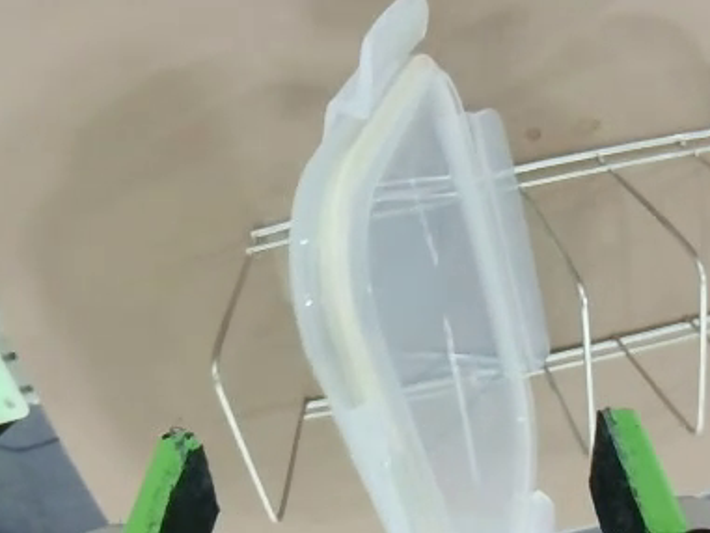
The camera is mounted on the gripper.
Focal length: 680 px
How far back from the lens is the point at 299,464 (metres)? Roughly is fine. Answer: 0.33 metres
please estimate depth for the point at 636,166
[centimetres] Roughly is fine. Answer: 27 centimetres
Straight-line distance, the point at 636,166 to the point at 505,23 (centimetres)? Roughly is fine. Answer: 8 centimetres
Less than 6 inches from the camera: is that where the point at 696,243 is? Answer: No
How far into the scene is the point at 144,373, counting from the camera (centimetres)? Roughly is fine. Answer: 31 centimetres
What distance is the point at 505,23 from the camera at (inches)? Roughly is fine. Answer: 10 inches
